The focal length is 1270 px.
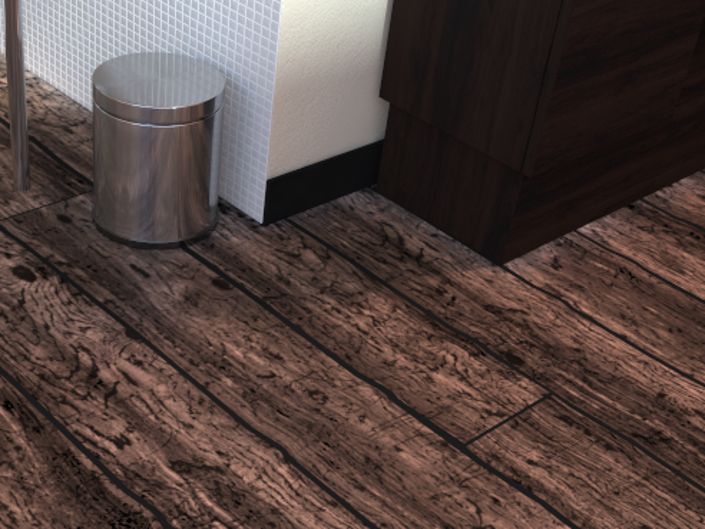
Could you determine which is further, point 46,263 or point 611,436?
point 46,263

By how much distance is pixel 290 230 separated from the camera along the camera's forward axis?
2.28 metres

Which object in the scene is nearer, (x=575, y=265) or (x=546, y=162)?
(x=546, y=162)

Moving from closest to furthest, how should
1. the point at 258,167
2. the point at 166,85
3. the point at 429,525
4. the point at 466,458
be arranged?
the point at 429,525
the point at 466,458
the point at 166,85
the point at 258,167

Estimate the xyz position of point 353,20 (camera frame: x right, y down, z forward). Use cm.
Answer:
(0, -41, 216)

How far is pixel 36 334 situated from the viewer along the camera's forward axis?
6.40 feet

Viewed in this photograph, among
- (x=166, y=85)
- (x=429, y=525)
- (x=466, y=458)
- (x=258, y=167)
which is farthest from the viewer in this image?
(x=258, y=167)

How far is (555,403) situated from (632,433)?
124 millimetres

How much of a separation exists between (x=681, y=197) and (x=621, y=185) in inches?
7.5

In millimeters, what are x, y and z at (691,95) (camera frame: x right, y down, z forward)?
(654, -326, 2440)

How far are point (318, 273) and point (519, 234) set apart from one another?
14.3 inches

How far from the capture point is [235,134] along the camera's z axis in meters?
2.24

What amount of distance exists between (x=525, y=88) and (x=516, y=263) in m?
0.36

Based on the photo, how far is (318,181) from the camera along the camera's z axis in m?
2.31

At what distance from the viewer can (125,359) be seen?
1925 millimetres

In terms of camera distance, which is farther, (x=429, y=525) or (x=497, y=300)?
(x=497, y=300)

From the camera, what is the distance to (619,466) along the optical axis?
1.84 m

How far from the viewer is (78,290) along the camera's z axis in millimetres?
2057

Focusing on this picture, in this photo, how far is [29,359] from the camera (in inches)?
74.9

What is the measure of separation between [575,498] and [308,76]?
843mm

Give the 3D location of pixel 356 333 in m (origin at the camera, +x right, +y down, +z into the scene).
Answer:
(0.01, 0.11, 2.04)

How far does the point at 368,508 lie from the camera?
1720 millimetres

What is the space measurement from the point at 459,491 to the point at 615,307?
1.85 ft
